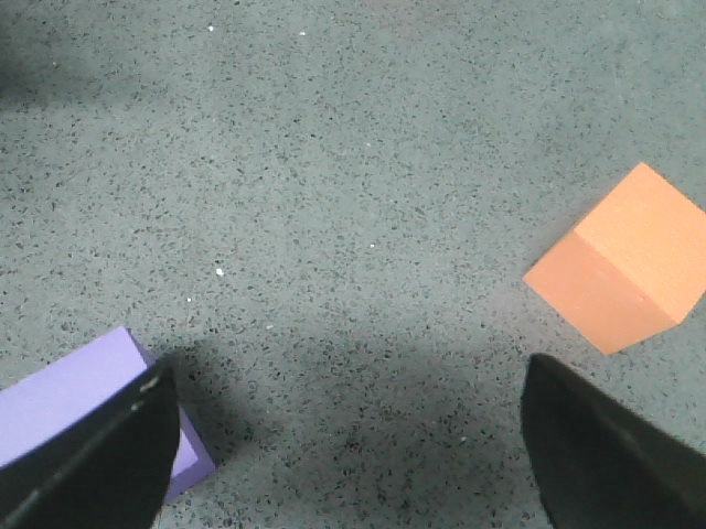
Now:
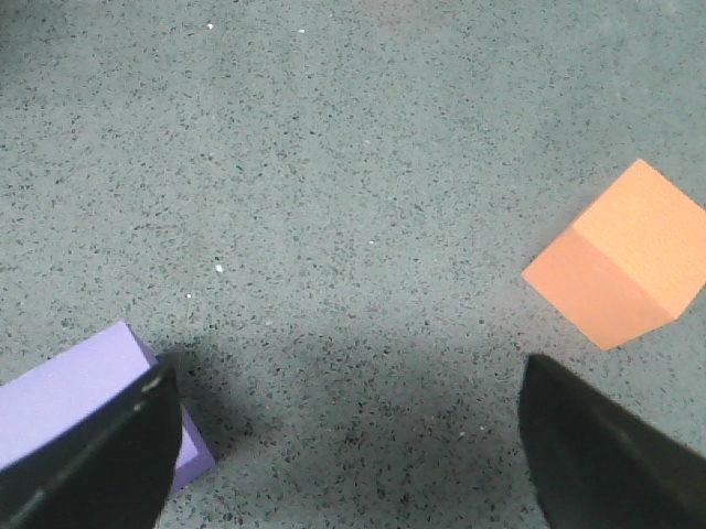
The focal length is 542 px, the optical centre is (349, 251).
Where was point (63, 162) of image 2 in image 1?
[63, 165]
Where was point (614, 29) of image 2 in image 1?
[616, 31]
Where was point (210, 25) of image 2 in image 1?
[210, 28]
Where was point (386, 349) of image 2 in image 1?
[387, 354]
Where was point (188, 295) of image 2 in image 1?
[188, 299]
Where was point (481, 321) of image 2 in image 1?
[482, 325]
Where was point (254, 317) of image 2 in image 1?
[254, 321]
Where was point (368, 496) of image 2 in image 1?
[369, 501]
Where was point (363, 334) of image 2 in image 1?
[364, 338]
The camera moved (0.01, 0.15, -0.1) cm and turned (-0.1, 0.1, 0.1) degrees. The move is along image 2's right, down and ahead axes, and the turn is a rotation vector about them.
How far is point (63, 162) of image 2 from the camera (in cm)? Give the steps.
Match in image 1: (63, 165)
Lens distortion: small
Without the rotation = (63, 165) rotated by (0.1, -0.1, -0.1) degrees = (62, 164)
Disparity in y = 164 - 162 = 2 px, too small to triangulate
Estimated depth ≈ 30.0 cm
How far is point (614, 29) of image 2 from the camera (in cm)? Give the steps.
Match in image 1: (616, 31)
Lens distortion: small
Without the rotation = (616, 31) rotated by (0.1, -0.1, -0.1) degrees = (615, 30)
Disparity in x = 615 - 614 = 1 px, too small to triangulate
Estimated depth ≈ 39.9 cm
